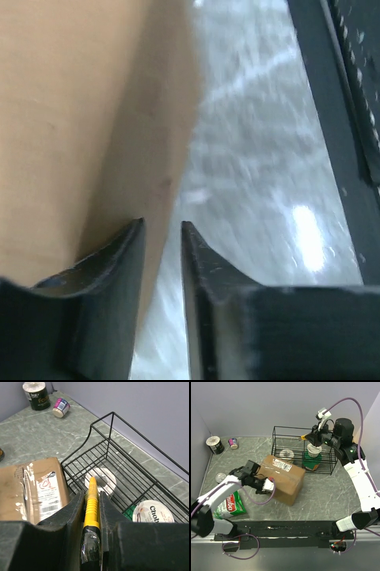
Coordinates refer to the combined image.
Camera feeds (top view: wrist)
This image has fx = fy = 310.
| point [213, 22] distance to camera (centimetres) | 27.8 |
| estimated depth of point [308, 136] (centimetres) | 26.6 |
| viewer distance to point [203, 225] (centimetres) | 27.2 |
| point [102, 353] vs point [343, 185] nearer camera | point [102, 353] |
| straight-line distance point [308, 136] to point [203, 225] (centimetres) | 11.7 |
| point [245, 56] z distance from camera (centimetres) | 27.4 |
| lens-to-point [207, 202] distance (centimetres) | 27.3 |
